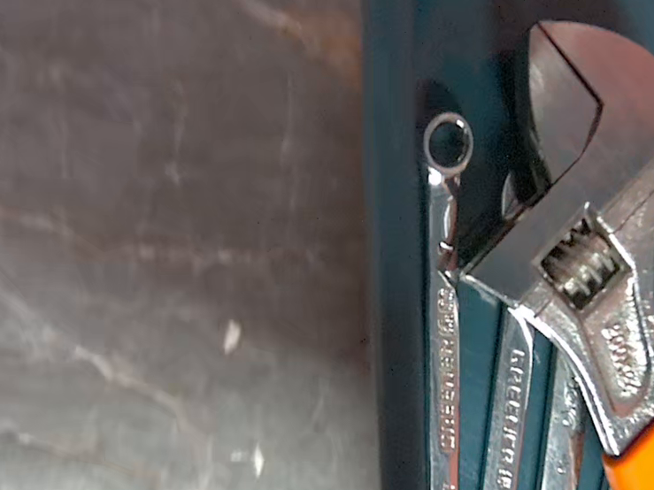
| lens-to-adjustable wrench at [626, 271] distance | 12.0 cm. |
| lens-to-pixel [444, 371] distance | 12.9 cm. |
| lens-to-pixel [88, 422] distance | 13.9 cm. |
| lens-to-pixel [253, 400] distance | 14.1 cm. |
